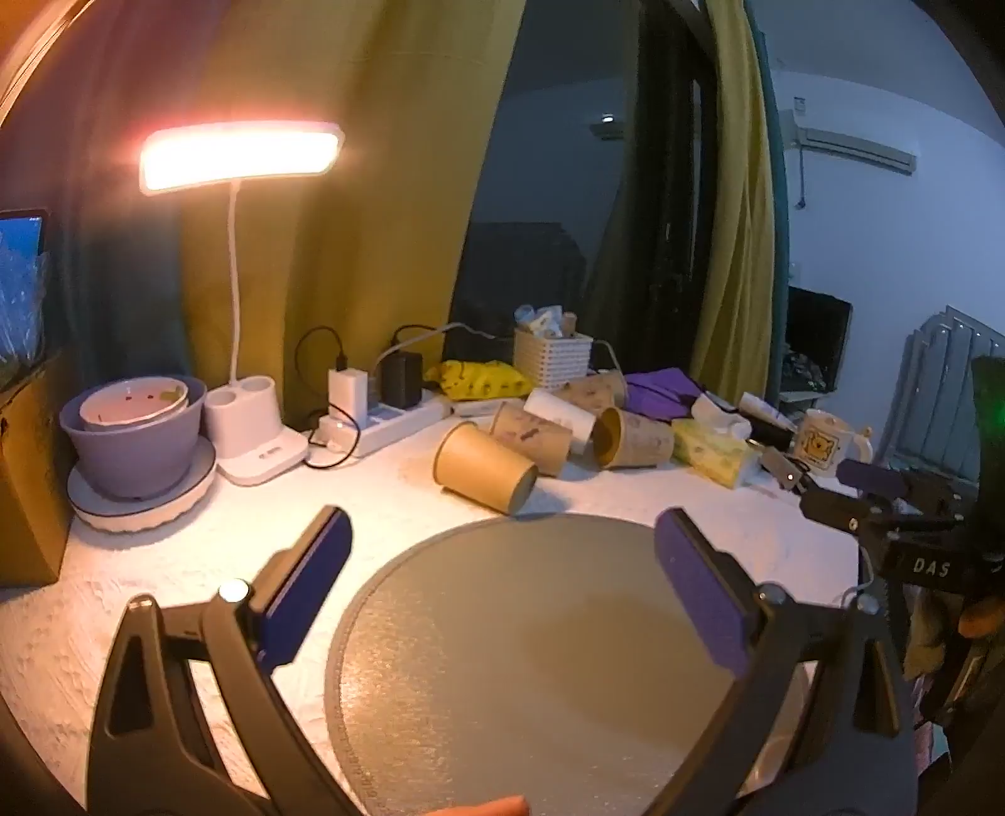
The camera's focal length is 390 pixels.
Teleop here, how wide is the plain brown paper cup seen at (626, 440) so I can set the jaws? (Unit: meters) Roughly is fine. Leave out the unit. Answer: 0.06
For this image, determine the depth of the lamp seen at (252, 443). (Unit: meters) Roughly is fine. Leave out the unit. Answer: 0.34
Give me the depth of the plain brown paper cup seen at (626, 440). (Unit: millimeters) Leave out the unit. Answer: 404
